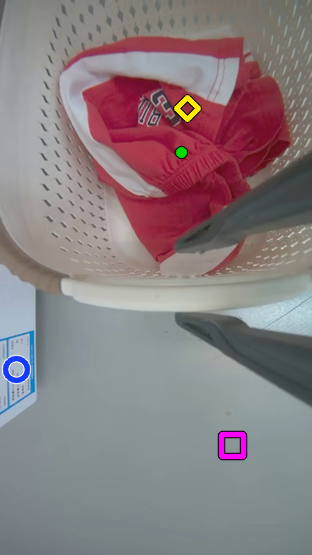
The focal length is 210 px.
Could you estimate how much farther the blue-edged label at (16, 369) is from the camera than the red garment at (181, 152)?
5.2 cm.
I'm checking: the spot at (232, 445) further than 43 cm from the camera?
No.
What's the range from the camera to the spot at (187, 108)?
16.8 cm.
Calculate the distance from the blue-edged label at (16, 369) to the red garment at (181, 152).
24.8 cm.
